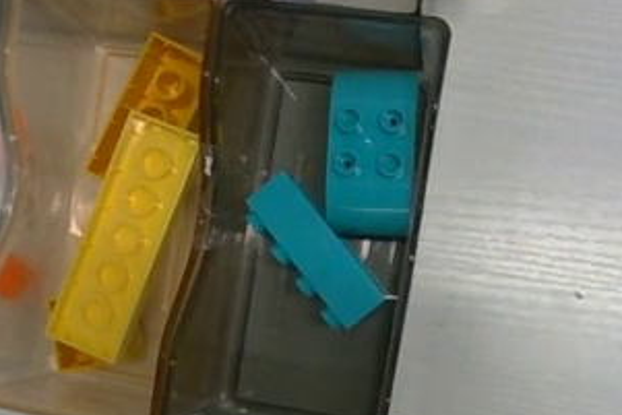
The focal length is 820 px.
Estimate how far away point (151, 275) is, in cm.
31.8
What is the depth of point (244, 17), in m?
0.29
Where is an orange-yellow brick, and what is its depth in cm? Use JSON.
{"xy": [98, 306], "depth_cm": 32.1}
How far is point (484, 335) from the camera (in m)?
0.33
